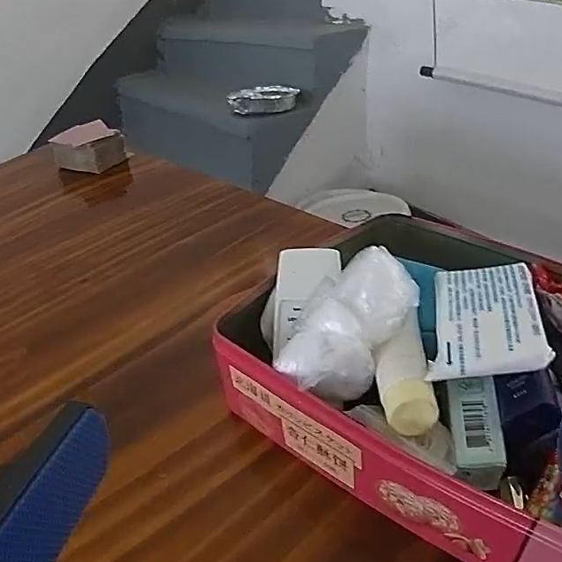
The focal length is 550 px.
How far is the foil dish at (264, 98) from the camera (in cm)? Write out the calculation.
True span ≈ 18.9 cm
Opposite edges: (228, 103), (299, 98)
Apparent span = sqrt((299 - 228)^2 + (103 - 98)^2) = 71 px
Depth = focal length * true span / apparent span = 550 * 18.9 / 71 = 146.4 cm
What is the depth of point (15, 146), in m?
1.732
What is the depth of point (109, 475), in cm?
27.7
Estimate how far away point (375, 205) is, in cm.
150.7
